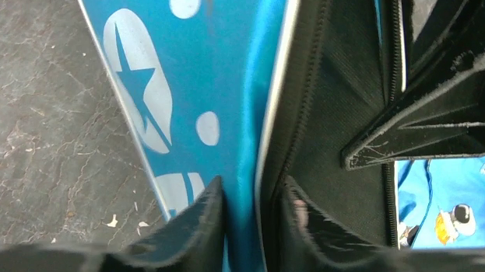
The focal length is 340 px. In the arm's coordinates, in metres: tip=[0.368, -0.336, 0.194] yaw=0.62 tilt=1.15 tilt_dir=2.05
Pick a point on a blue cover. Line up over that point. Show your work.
Blue cover: pixel (466, 206)
Where the gripper would land: (253, 182)
Offset right in the image ≈ 0.322 m
Offset up in the image ≈ 0.000 m
Image right, in the arm's axes = (cos(yaw), sin(yaw)) = (cos(0.62), sin(0.62)) = (0.814, 0.581)
Image up, in the arm's axes = (-sin(yaw), cos(yaw)) = (-0.581, 0.814)
Move = offset right × image right + offset up × image up = 0.322 × (0.814, 0.581) + 0.000 × (-0.581, 0.814) = (0.262, 0.187) m
Target = tip + move = (0.368, -0.336) + (0.262, 0.187) = (0.630, -0.149) m
Distance to move = √(0.262² + 0.187²) = 0.322 m
Lined up already (within 0.02 m)? 0.322 ≥ 0.02, so no
